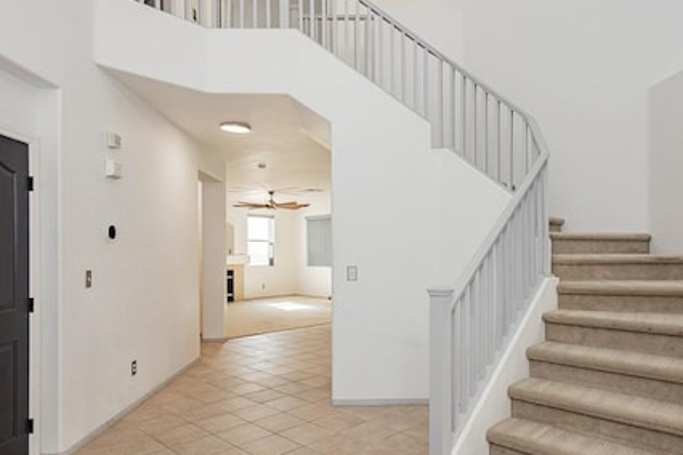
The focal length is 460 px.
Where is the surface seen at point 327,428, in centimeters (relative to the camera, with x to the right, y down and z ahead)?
(-10, 156, 348)

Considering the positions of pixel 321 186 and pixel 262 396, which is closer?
pixel 262 396

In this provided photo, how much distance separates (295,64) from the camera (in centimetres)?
408

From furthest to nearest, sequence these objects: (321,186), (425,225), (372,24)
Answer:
(321,186)
(372,24)
(425,225)

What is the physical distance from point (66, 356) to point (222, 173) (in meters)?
3.97

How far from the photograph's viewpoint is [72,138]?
3230 millimetres

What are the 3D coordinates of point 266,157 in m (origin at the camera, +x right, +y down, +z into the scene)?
(-1.03, -0.96, 6.58)

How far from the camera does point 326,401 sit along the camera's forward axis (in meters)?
4.12

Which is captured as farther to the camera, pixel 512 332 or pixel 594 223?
pixel 594 223

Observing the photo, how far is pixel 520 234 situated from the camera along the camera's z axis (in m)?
2.89

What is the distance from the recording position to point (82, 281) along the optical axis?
3272 mm

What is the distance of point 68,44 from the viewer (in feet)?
10.5

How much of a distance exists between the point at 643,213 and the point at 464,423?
3.16 metres

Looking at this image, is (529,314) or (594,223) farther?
(594,223)

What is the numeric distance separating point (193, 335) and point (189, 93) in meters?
2.88

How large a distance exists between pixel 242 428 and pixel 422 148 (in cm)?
275

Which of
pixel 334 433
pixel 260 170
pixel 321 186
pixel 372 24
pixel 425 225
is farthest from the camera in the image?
pixel 321 186

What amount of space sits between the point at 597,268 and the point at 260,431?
2778 millimetres

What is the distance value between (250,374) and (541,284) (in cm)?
339

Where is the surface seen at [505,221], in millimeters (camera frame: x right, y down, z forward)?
(959, -29, 2660)

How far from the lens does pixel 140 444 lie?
3.23m

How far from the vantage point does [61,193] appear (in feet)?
10.1

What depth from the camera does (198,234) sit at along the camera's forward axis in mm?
5824
